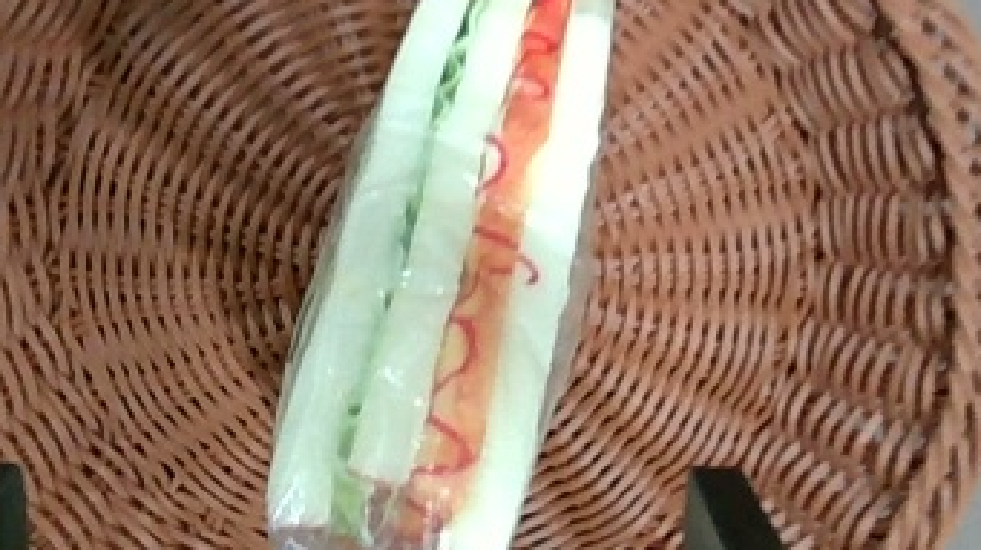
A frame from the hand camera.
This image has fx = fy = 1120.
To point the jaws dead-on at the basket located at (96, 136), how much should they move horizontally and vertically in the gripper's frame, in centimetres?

left 8.7 cm, up 2.3 cm

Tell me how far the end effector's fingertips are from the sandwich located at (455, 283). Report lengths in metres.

roughly 0.072 m

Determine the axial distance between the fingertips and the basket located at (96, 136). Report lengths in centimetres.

roughly 16.0 cm

